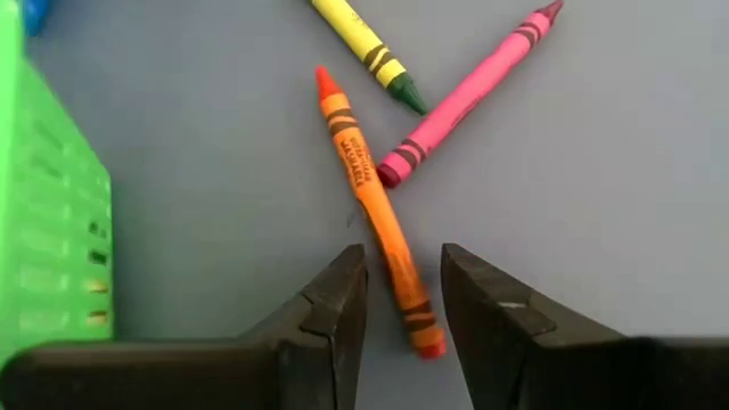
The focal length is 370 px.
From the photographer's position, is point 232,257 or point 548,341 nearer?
point 548,341

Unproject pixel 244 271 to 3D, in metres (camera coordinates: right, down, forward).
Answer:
(-0.033, 0.019, 0.103)

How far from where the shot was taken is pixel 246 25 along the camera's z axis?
0.382 feet

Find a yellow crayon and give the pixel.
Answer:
(363, 42)

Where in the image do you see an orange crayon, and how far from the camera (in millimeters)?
[363, 181], 104 millimeters

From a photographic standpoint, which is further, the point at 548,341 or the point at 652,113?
the point at 652,113

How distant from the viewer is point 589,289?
112 millimetres

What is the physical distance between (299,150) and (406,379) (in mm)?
72

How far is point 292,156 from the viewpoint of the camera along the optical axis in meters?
0.110

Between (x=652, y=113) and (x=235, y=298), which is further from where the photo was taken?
(x=652, y=113)

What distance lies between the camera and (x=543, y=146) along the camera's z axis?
0.392ft

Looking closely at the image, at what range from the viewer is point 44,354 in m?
0.035

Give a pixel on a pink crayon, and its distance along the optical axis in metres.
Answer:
(467, 93), 0.114 metres

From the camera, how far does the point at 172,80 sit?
0.363ft

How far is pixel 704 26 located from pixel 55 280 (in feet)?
0.690

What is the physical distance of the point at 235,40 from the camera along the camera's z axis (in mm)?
115

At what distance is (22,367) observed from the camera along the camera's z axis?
0.034 metres

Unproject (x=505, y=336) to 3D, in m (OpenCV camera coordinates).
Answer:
(0.025, 0.024, 0.066)

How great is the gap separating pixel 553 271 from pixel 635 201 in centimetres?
3.8

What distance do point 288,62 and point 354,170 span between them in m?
0.042
